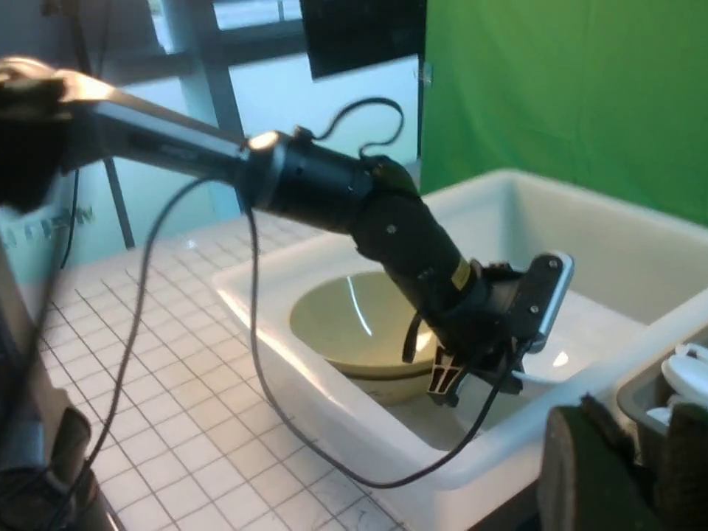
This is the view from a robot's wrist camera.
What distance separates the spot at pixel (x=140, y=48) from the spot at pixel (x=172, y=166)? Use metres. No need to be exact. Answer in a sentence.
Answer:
The distance of the spot at pixel (x=140, y=48) from the spot at pixel (x=172, y=166) is about 0.74 metres.
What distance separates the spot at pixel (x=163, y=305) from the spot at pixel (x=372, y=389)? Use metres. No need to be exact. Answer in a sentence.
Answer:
The distance of the spot at pixel (x=163, y=305) from the spot at pixel (x=372, y=389) is about 0.39 metres.
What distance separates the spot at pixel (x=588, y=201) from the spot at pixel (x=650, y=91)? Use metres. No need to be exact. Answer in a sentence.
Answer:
The distance of the spot at pixel (x=588, y=201) from the spot at pixel (x=650, y=91) is about 0.15 metres.
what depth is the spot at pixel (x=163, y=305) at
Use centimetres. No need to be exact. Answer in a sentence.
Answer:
Looking through the camera, the spot at pixel (x=163, y=305) is about 91 centimetres away.
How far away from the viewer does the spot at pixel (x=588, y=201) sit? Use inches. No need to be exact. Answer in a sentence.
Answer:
Relative to the camera, the spot at pixel (x=588, y=201) sits at a depth of 33 inches.
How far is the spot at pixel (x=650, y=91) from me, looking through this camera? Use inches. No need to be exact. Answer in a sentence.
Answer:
Along the camera's viewing axis, the spot at pixel (x=650, y=91) is 30 inches out.
